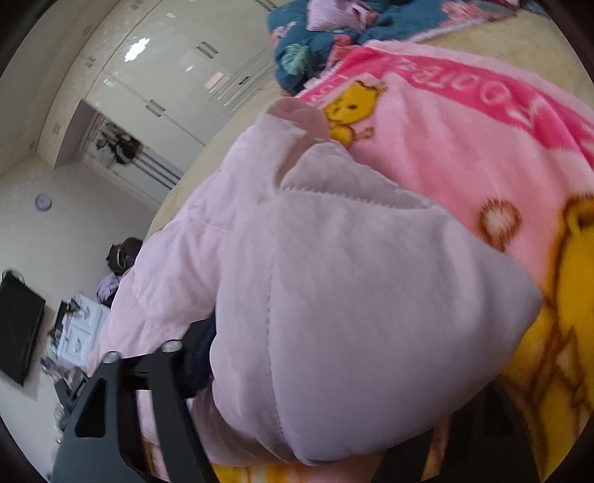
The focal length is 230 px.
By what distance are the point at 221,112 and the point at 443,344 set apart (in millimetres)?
2546

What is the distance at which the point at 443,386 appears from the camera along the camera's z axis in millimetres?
40

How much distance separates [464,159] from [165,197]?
357.0 centimetres

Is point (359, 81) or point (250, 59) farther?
point (250, 59)

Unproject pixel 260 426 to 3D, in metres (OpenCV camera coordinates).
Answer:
(-0.010, 0.054, 0.051)

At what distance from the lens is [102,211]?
6.795 feet

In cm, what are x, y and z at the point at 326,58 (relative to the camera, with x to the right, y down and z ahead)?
(8.3, -49.6, 45.4)

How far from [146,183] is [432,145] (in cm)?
353.3

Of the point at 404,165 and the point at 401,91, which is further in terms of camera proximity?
the point at 401,91

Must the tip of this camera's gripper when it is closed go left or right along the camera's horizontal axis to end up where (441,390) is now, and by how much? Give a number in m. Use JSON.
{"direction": "right", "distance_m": 0.036}

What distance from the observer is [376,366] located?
0.046m

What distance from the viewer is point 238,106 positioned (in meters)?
2.016

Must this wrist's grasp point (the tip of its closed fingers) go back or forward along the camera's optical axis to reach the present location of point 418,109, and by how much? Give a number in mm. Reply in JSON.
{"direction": "forward", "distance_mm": 47}

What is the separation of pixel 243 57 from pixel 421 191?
248.2cm

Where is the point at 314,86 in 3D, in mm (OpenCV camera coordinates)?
(44, -365, 435)

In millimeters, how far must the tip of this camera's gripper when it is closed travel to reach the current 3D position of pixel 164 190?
3466

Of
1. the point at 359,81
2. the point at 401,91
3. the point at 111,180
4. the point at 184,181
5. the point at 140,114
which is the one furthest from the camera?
the point at 111,180

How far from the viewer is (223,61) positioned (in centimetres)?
165.4

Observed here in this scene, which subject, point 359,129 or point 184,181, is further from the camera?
point 184,181

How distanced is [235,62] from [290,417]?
2.566 meters

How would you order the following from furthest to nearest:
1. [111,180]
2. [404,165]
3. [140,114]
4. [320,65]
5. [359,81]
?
[111,180] → [140,114] → [320,65] → [359,81] → [404,165]

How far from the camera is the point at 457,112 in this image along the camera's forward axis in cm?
14.2

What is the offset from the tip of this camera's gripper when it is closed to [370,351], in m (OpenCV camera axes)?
(0.017, -0.011, -0.081)

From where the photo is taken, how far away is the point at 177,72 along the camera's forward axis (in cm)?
156.3

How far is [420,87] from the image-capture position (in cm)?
19.2

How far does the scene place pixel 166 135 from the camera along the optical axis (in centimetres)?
195.6

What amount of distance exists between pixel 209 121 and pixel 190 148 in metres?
0.358
